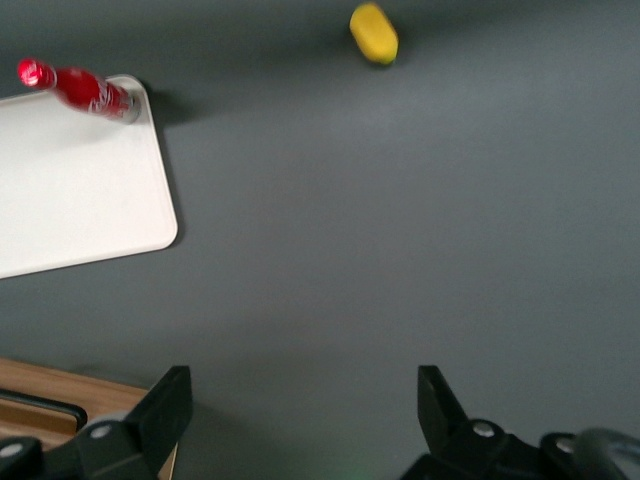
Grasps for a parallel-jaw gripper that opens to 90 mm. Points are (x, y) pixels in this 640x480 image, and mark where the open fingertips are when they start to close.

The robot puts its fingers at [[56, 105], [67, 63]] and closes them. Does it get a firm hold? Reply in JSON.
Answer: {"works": true}

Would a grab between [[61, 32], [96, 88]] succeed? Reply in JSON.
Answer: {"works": false, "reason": "misses"}

